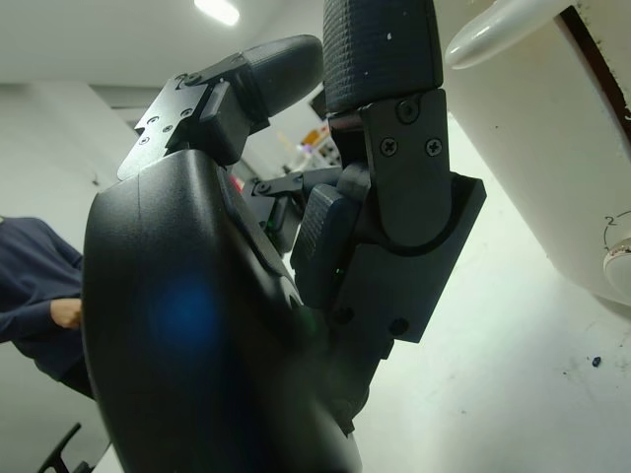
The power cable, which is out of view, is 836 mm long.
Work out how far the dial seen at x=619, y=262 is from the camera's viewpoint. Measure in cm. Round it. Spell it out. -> nine centimetres
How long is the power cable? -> The power cable is 836 mm long.
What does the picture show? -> A black robotic hand is close to the camera, with a white appliance on a white surface to the right and a person in dark clothing to the left.
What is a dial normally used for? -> Adjusting a setting.
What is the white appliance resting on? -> A white surface.
